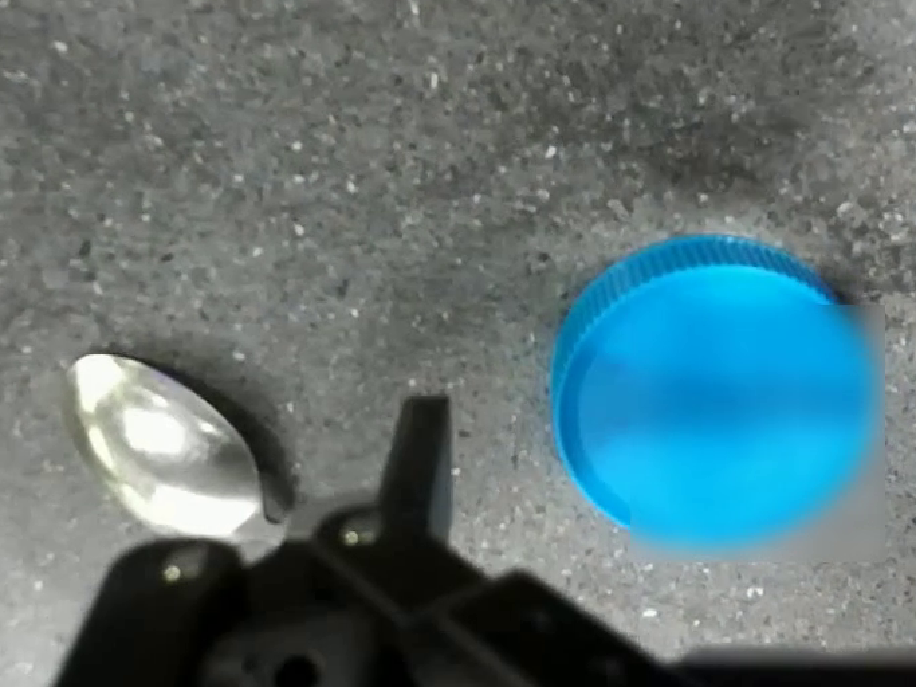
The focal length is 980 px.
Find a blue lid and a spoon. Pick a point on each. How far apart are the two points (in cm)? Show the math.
Blue lid: pixel (714, 365), depth ≈ 21.5 cm
Spoon: pixel (160, 443), depth ≈ 23.5 cm
Difference in the image plane ≈ 13.0 cm
Depth difference = 23.5 − 21.5 = 2.0 cm
Distance = √(difference in the image plane² + depth difference²) = √(13.0² + 2.0²) = 13.2 cm
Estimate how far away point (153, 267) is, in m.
0.223
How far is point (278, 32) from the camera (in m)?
0.203
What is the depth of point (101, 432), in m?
0.237
